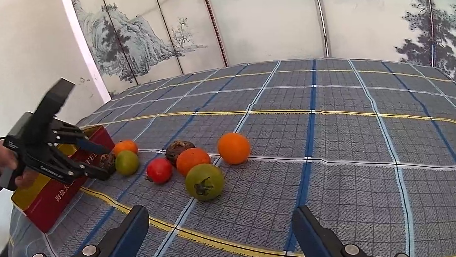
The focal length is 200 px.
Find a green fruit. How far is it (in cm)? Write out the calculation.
Location: (203, 181)
Endpoints: (204, 163), (204, 200)
Size in pixels = 200 - 163 = 37 px
Real size ~ 3.4 cm
Depth = focal length * real size / size in pixels = 200 * 3.4 / 37 = 18.4 cm
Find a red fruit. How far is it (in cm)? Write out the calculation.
Location: (159, 171)
Endpoints: (159, 158), (159, 184)
Size in pixels = 184 - 158 = 26 px
Real size ~ 3.0 cm
Depth = focal length * real size / size in pixels = 200 * 3.0 / 26 = 23.1 cm
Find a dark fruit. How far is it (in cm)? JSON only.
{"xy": [176, 147], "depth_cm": 25.1}
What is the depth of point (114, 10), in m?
1.130
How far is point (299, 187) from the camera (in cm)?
17.7
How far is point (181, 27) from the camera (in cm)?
102.7
